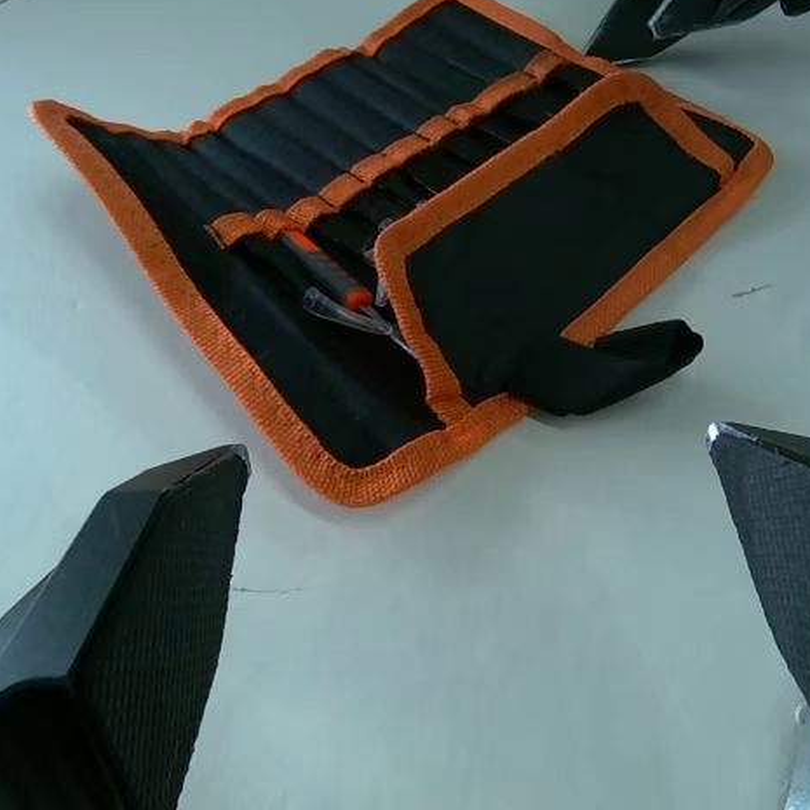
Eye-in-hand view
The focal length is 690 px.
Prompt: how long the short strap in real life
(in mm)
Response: about 51 mm

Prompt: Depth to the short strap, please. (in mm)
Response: about 183 mm

